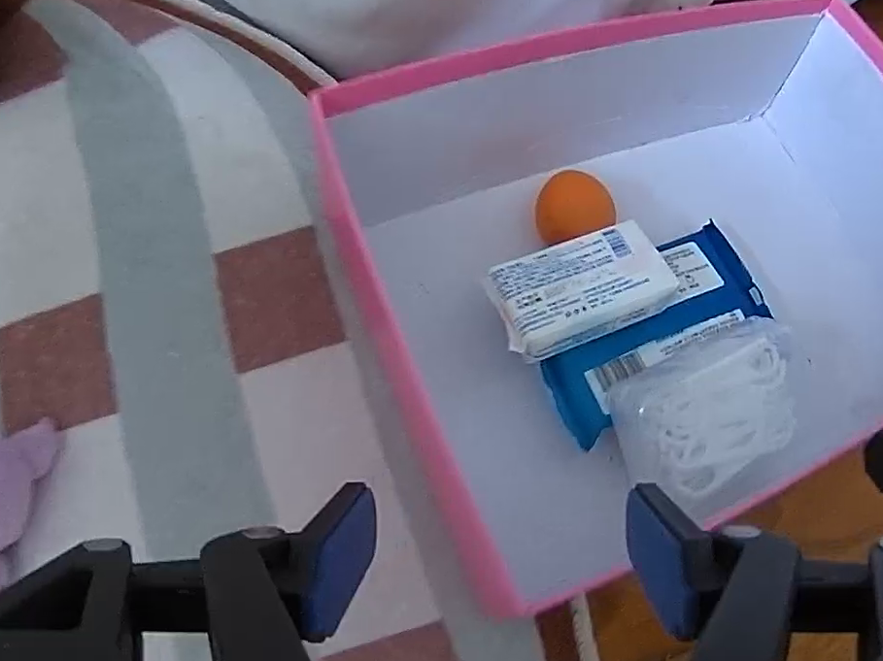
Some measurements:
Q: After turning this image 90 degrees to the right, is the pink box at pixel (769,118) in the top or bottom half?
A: Bottom.
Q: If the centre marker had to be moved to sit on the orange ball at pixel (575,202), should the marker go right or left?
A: Right.
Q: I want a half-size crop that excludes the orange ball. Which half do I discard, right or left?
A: Right.
